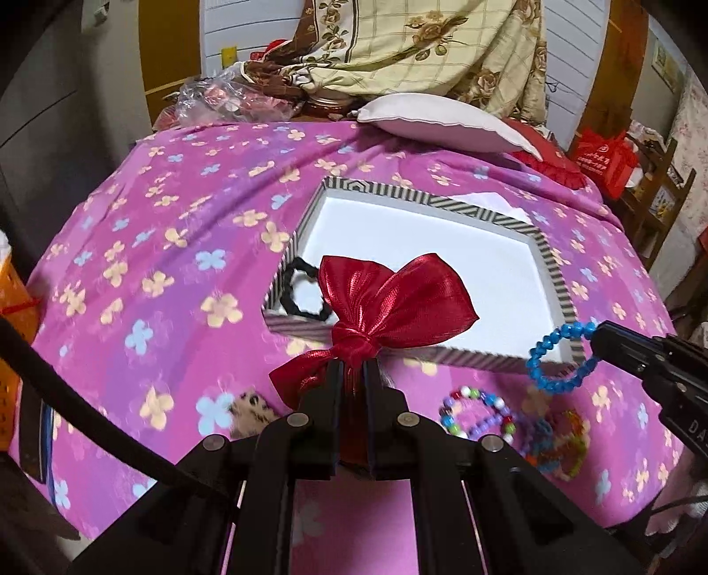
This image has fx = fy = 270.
The white tray floor at pixel (x=442, y=236) has a depth from the camera of 34.3 cm.
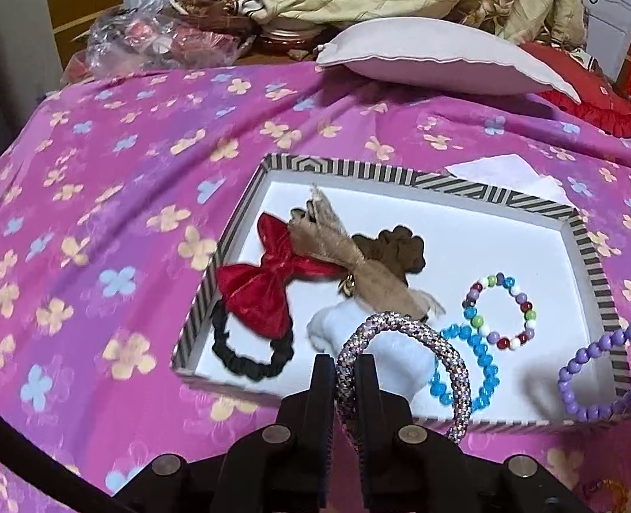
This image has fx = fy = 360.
The pale cushion at pixel (x=438, y=60) has a depth from the camera of 40.9 cm.
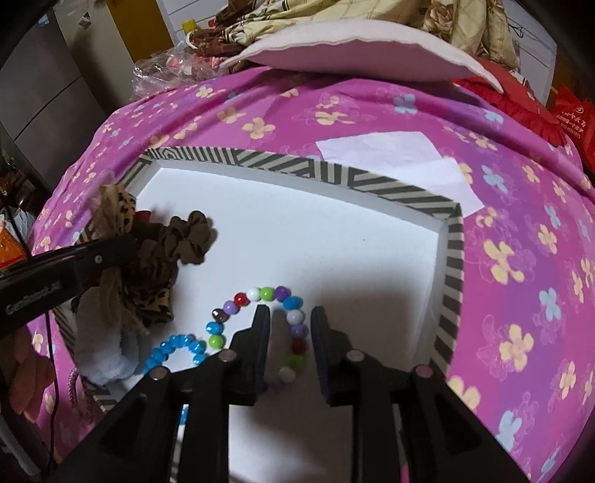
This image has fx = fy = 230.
The brown scrunchie at pixel (x=189, y=242) has a depth from the camera of 15.8 cm.
